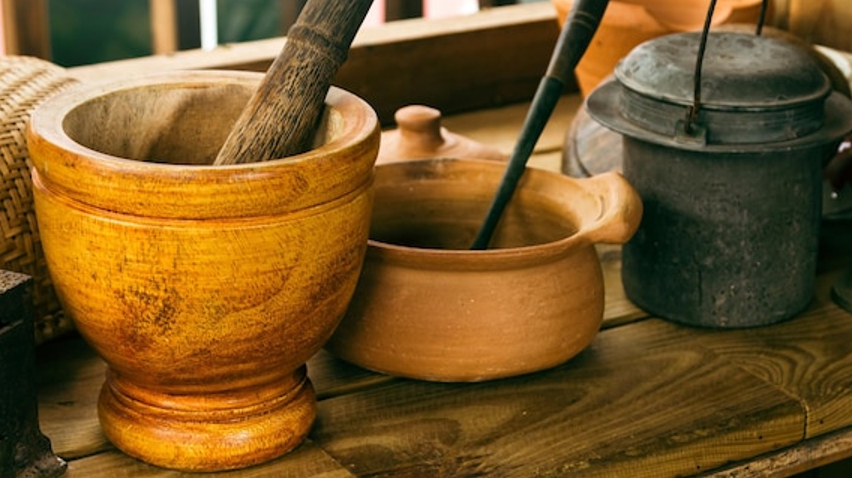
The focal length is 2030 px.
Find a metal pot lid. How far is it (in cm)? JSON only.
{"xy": [728, 95], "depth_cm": 113.5}
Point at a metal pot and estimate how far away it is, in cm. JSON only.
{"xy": [722, 173], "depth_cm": 116.3}
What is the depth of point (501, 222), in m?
1.193
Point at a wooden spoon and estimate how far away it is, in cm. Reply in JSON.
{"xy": [552, 86], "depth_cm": 117.0}
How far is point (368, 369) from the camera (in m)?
1.127
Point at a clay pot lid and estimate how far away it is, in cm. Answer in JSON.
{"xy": [429, 138], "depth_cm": 128.7}
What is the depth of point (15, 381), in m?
1.010
